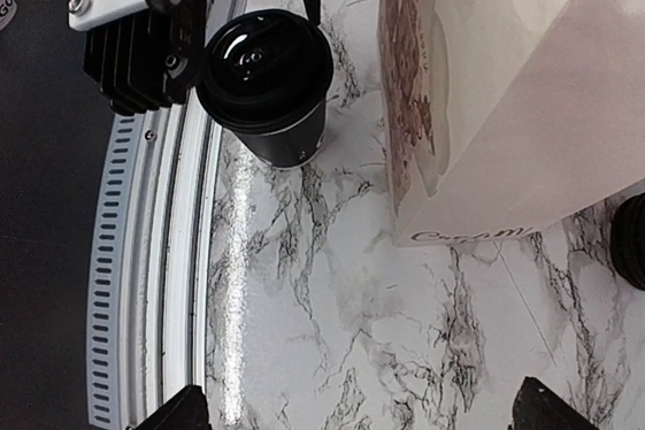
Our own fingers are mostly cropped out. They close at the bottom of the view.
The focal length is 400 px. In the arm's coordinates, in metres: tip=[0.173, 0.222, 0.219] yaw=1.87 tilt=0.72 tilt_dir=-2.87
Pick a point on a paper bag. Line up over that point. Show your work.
Paper bag: at (555, 68)
Spot straight below the gripper: (352, 347)
Gap right in the image ≈ 0.043 m
Gap up in the image ≈ 0.076 m
Image right, in the arm's axes = (cos(yaw), sin(yaw)) = (cos(1.87), sin(1.87)) = (-0.295, 0.956)
Image up, in the arm's axes = (-sin(yaw), cos(yaw)) = (-0.956, -0.295)
Move = gap right × image right + gap up × image up = 0.043 × (-0.295, 0.956) + 0.076 × (-0.956, -0.295) = (-0.085, 0.019) m
New position = tip + move = (0.173, 0.222) + (-0.085, 0.019) = (0.088, 0.241) m
Distance to move = √((-0.085)² + 0.019²) = 0.087 m
Lined up before the move (within 0.02 m)? 0.087 ≥ 0.02, so no
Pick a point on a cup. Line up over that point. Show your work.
Cup: at (267, 77)
Spot straight below the gripper: (352, 347)
Gap right in the image ≈ -0.049 m
Gap up in the image ≈ 0.155 m
Image right, in the arm's axes = (cos(yaw), sin(yaw)) = (cos(1.87), sin(1.87)) = (-0.295, 0.956)
Image up, in the arm's axes = (-sin(yaw), cos(yaw)) = (-0.956, -0.295)
Move = gap right × image right + gap up × image up = -0.049 × (-0.295, 0.956) + 0.155 × (-0.956, -0.295) = (-0.134, -0.093) m
New position = tip + move = (0.173, 0.222) + (-0.134, -0.093) = (0.039, 0.129) m
Distance to move = √((-0.134)² + (-0.093)²) = 0.163 m
Lined up before the move (within 0.02 m)? 0.163 ≥ 0.02, so no
